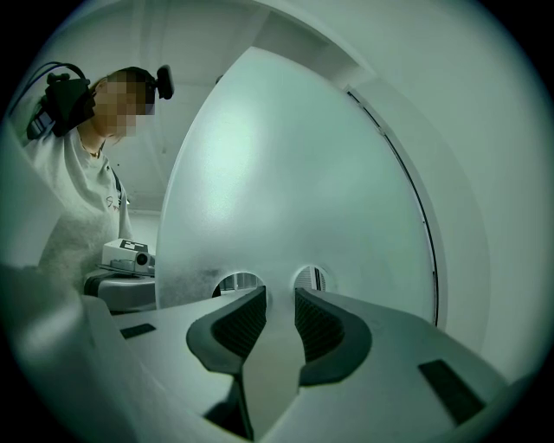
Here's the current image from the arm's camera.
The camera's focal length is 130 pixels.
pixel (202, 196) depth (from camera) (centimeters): 11.1
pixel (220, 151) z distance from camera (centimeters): 12.1
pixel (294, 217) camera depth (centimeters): 11.8
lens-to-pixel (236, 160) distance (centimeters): 12.2
